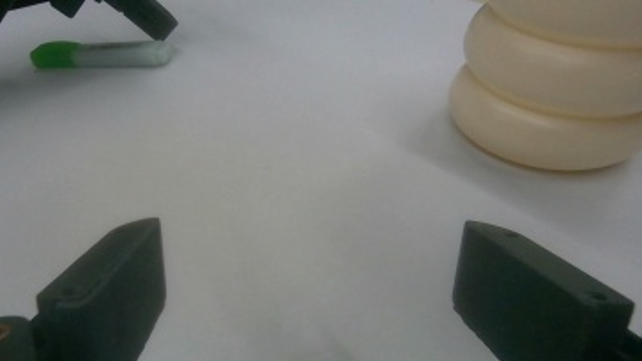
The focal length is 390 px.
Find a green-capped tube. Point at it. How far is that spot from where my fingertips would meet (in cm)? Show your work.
Where the fingertips would meet: pixel (303, 234), depth: about 11.2 cm
Green-capped tube: pixel (101, 53), depth: about 31.9 cm
Forward = object depth - fingertip depth = 31.9 - 11.2 = 20.7 cm
Right of the fingertips: about -15.2 cm
Down from the fingertips: about -13.9 cm
Straight-line distance = sqrt(forward^2 + right^2 + down^2) = sqrt(20.7^2 + (-15.2)^2 + (-13.9)^2) = 29.2 cm
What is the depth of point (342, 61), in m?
0.309
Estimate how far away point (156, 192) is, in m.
0.216
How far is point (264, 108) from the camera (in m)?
0.268
